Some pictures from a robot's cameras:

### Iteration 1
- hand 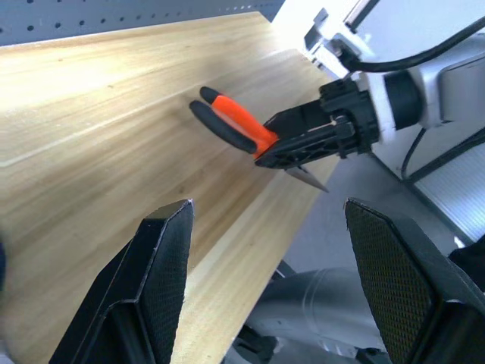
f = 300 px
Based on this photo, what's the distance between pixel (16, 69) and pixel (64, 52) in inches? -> 2.0 inches.

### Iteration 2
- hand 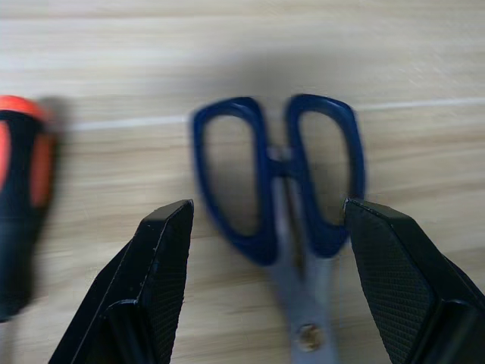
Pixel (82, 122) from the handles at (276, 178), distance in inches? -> 4.1 inches.
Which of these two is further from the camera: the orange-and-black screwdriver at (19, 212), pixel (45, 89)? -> Pixel (45, 89).
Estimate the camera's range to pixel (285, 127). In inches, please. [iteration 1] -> 10.6 inches.

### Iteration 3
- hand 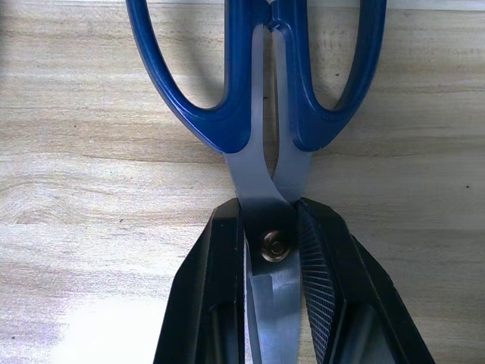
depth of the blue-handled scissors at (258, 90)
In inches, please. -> 3.4 inches.
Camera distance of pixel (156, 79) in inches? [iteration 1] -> 13.0 inches.
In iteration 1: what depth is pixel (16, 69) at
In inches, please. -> 9.9 inches.
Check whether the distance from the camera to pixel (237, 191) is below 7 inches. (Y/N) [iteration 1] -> N.
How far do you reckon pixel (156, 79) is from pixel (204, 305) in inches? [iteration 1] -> 9.6 inches.
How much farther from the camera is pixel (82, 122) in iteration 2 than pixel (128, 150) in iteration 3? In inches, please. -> 1.7 inches.
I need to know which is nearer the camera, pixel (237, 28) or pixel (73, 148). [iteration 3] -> Pixel (237, 28).
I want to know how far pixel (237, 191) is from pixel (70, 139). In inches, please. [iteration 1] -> 5.9 inches.
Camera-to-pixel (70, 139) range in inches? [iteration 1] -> 9.4 inches.
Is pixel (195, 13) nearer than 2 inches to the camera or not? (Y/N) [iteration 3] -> N.
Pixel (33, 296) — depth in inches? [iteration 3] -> 4.3 inches.
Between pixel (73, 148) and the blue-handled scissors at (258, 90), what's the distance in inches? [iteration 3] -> 2.9 inches.
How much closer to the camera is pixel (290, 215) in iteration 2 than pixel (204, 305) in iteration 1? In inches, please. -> 3.2 inches.
